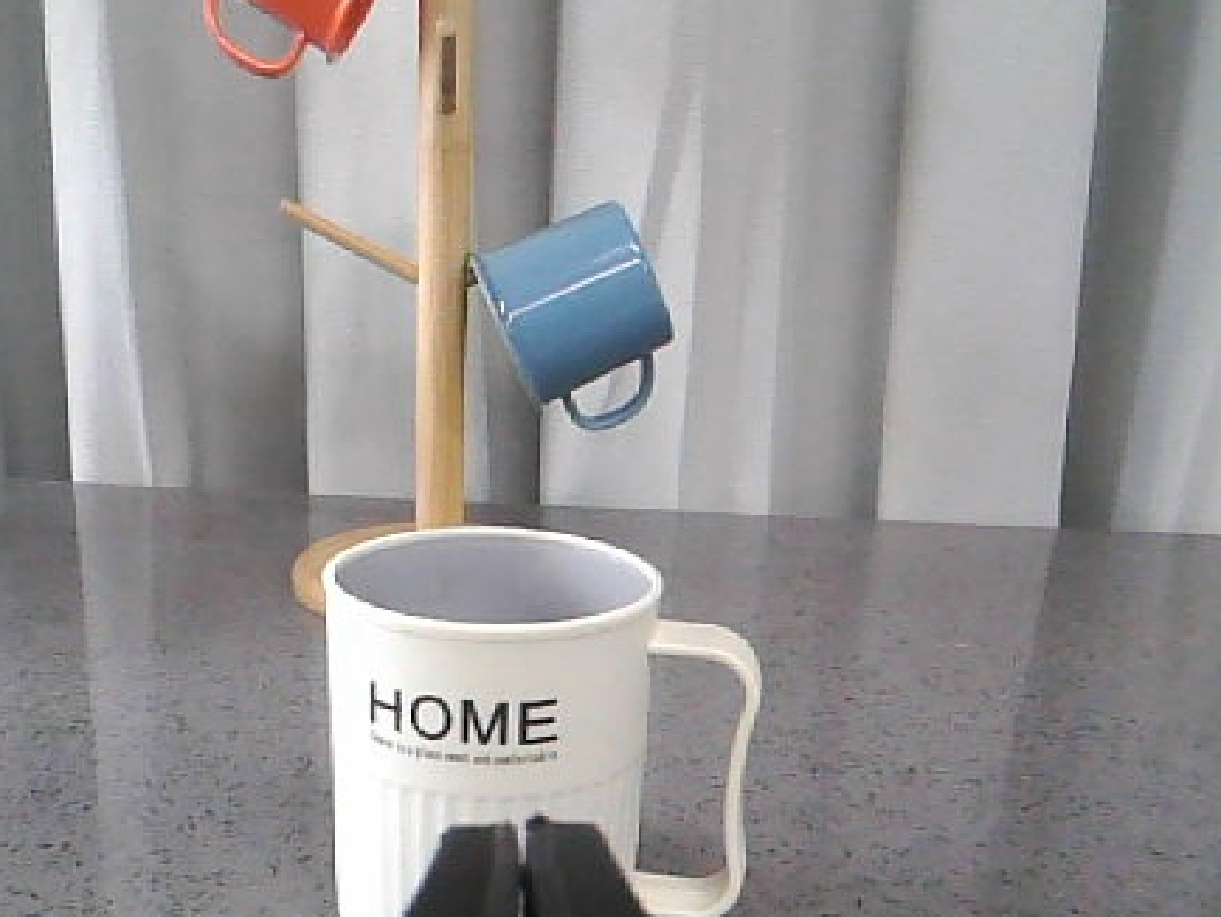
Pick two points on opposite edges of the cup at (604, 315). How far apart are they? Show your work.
True span ≈ 6.6 cm
Edge pixels: (512, 353), (658, 294)
Apparent span = √((658 − 512)² + (353 − 294)²) = 157 px
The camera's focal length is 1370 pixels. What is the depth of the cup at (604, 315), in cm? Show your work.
Distance = focal length × true span ÷ apparent span = 1370 × 6.6 ÷ 157 = 57.6 cm
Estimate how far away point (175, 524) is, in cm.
71.4
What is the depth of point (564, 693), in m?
0.308
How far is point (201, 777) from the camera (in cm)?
44.0
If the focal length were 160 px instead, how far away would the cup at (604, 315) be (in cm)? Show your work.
Distance = focal length × true span ÷ apparent span = 160 × 6.6 ÷ 157 = 6.7 cm
